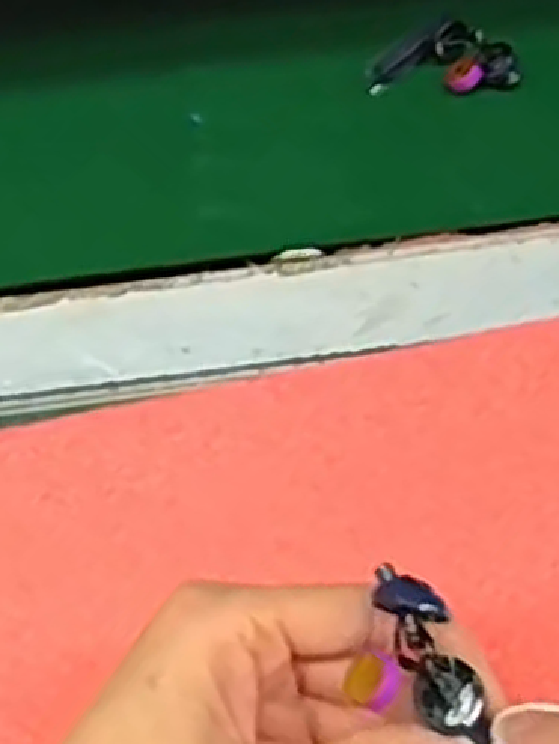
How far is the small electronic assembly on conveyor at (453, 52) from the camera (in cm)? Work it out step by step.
Edge pixels: (367, 74), (522, 74)
Real size ~ 5.4 cm
Size in pixels = 522 - 367 = 155 px
Focal length ~ 1130 px
Distance from the camera = focal length * real size / size in pixels = 1130 * 5.4 / 155 = 39.4 cm
